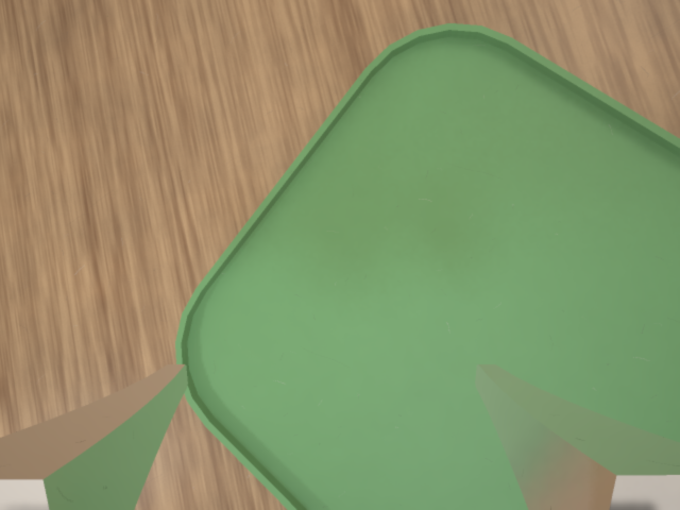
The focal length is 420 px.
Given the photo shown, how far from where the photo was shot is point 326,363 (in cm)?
26.7

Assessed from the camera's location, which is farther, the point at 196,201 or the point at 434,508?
the point at 196,201

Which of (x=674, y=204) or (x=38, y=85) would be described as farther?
(x=38, y=85)

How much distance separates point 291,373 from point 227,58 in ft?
0.75

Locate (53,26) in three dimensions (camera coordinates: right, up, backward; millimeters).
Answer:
(-232, 186, -338)

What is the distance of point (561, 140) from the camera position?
9.87 inches

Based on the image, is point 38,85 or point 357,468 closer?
point 357,468

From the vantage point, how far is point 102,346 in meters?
0.30

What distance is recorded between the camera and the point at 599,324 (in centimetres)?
23.8

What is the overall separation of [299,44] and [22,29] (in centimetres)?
24.1

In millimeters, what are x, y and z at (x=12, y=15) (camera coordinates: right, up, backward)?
(-273, 200, -347)

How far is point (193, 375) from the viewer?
285mm

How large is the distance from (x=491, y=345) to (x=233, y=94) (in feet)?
0.80

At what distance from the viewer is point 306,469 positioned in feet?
0.87

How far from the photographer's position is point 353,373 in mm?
264

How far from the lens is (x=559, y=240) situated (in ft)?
0.81

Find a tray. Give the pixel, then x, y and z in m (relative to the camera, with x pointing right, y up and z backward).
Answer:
(440,278), at (0.062, -0.015, -0.258)

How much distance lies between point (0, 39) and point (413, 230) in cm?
37.8
